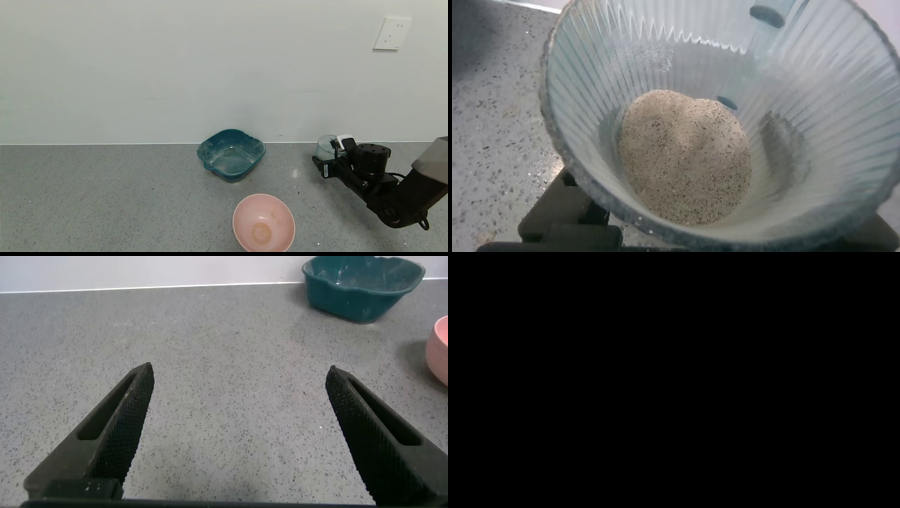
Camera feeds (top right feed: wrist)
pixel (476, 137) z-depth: 181 millimeters
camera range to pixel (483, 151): 177 millimeters
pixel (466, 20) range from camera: 238 millimeters
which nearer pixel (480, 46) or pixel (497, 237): pixel (497, 237)
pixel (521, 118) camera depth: 196 millimeters
